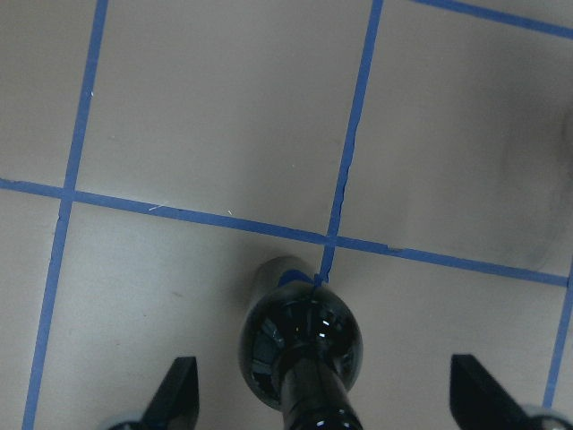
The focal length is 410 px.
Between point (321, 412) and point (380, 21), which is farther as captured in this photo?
point (380, 21)

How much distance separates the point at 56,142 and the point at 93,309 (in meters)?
0.154

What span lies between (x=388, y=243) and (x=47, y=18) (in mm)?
370

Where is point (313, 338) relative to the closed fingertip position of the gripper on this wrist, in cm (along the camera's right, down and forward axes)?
(0.0, 0.6, 5.5)

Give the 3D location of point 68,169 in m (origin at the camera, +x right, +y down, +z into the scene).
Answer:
(-0.199, -0.040, 0.372)

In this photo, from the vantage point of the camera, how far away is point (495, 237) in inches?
15.79

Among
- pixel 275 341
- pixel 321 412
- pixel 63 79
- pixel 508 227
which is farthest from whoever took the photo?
pixel 508 227

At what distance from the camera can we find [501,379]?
40.6 centimetres

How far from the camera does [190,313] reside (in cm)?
38.3

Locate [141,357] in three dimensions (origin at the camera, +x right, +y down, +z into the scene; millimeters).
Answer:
(-138, 133, 382)

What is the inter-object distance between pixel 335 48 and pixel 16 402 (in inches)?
17.22

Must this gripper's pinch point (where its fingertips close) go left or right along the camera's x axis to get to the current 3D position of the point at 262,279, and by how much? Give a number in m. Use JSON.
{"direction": "left", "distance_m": 0.036}

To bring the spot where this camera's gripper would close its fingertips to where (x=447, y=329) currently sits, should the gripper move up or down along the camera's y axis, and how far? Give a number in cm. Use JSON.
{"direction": "down", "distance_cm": 5.3}

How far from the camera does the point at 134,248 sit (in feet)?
1.240

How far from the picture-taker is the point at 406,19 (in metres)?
0.387

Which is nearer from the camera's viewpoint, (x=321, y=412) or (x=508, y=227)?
(x=321, y=412)

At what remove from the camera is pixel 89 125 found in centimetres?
37.2

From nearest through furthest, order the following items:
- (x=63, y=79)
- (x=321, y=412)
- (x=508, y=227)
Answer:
(x=321, y=412) → (x=63, y=79) → (x=508, y=227)

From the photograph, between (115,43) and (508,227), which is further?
(508,227)

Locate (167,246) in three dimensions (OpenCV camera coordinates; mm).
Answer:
(-112, 30, 380)

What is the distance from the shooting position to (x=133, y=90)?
1.224 ft

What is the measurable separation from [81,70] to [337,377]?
1.124ft

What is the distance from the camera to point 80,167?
1.221 ft

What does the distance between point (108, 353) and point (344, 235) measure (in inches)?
9.57

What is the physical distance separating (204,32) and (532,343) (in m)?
0.432

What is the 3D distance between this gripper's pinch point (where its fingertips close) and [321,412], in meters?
0.017

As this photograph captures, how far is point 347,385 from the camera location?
0.756 ft
